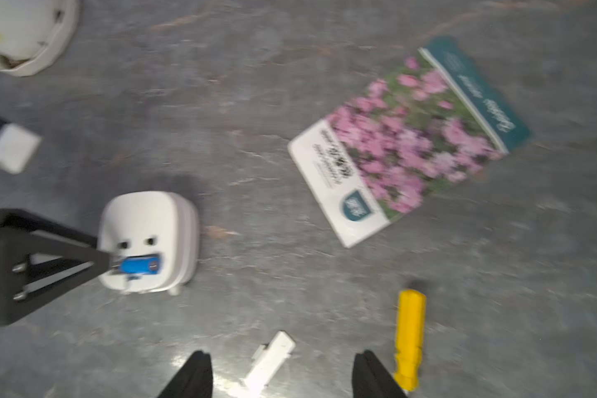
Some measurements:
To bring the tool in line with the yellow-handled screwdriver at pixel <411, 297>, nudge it right.
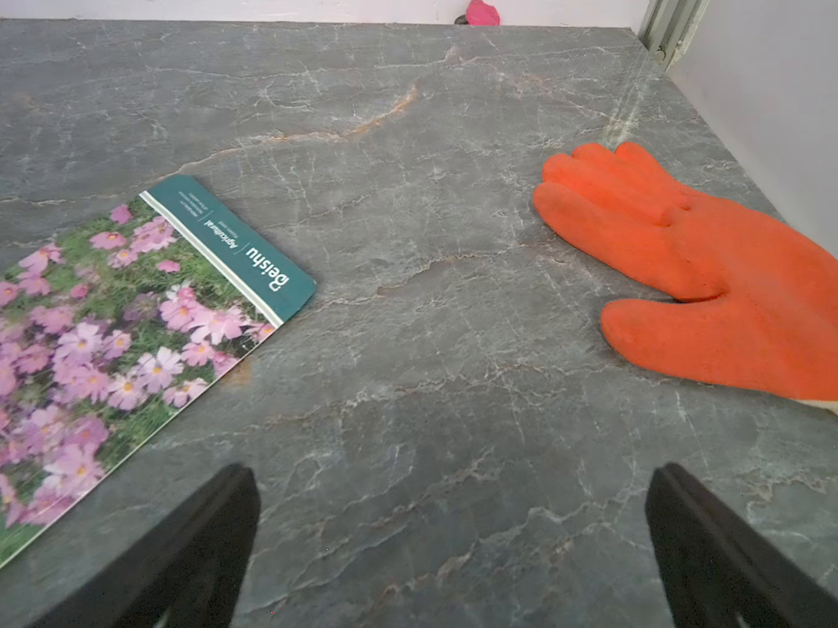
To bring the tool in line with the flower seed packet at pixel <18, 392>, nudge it left.
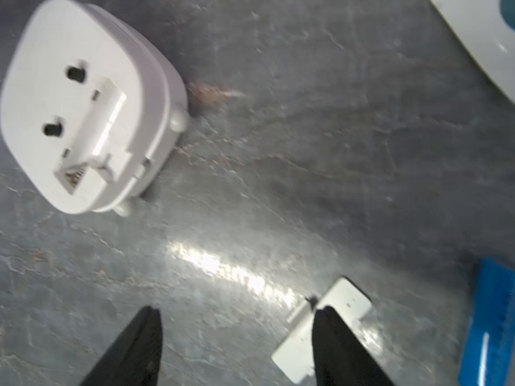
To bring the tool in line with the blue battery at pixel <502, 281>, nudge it right.
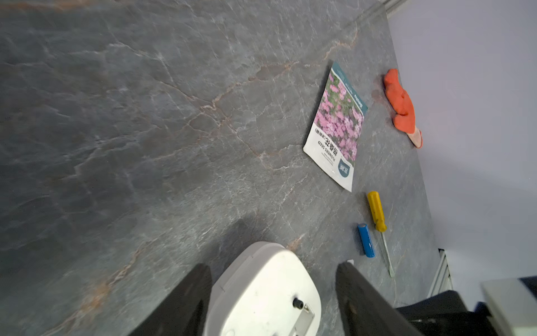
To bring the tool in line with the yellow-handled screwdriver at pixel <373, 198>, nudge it right.
